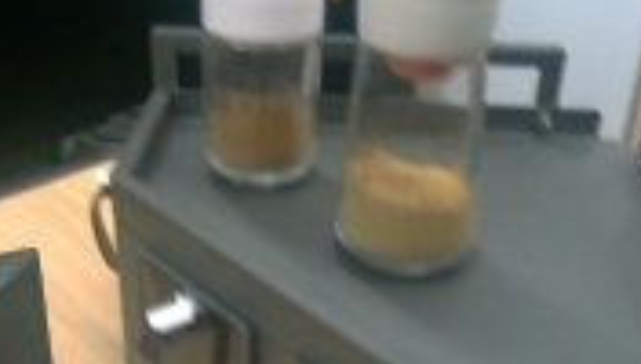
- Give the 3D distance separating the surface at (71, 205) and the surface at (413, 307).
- distance from the surface at (71, 205) to the surface at (413, 307) is roughly 40.3 centimeters
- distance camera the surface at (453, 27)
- From where the picture was taken, the surface at (453, 27) is about 30.9 centimeters away.
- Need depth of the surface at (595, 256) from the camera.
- The camera is separated from the surface at (595, 256) by 36.7 centimeters.
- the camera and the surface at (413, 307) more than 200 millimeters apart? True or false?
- True
